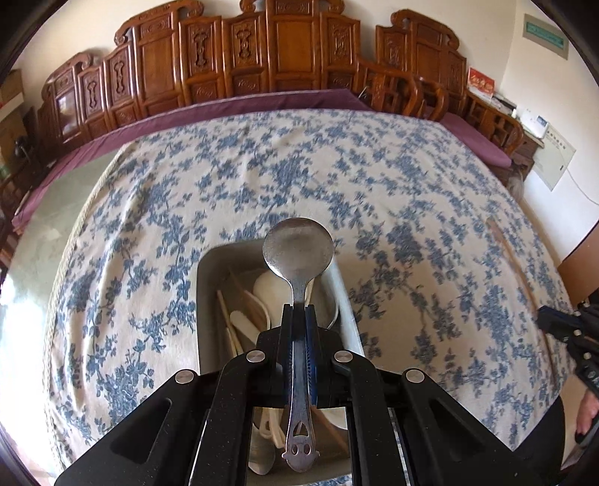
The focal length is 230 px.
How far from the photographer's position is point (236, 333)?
204 millimetres

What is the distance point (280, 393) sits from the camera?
0.07m

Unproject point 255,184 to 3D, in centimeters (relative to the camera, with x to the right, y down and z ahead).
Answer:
(-6.7, -10.6, 33.6)

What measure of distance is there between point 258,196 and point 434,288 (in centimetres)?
26.6

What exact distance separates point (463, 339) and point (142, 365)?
360 millimetres

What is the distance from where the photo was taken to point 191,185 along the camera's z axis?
0.34m

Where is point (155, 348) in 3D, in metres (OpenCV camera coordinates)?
(-0.151, 0.100, 0.194)

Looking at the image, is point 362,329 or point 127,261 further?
point 127,261

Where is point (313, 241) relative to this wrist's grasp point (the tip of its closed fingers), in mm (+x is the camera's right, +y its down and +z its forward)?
(10, -43, 18)

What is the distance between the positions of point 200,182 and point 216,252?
0.20 m

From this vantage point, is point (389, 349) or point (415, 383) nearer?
point (415, 383)

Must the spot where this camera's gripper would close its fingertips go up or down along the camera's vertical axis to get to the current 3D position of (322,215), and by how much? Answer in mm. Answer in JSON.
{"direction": "up", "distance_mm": 87}

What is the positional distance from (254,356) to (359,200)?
0.29 meters

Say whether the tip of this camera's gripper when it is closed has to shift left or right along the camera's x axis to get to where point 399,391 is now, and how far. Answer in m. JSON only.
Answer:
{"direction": "right", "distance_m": 0.035}

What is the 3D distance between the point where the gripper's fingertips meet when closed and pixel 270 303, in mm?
86

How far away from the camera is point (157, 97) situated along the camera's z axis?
82.0cm

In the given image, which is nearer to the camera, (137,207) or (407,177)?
(137,207)

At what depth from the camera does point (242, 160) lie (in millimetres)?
376

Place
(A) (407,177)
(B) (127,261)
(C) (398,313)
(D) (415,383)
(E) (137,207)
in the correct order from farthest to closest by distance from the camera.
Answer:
(A) (407,177), (E) (137,207), (B) (127,261), (C) (398,313), (D) (415,383)

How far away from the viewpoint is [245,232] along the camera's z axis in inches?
11.13

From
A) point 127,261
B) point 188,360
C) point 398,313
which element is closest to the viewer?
point 188,360

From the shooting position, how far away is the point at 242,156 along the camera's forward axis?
1.257 feet

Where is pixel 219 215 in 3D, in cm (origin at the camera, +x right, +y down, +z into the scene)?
(-10.9, -5.3, 29.9)

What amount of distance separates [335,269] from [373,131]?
0.44 meters

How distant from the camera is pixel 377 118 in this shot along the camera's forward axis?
20.73 inches

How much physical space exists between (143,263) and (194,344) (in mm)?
135

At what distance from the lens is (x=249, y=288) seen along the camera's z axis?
235mm
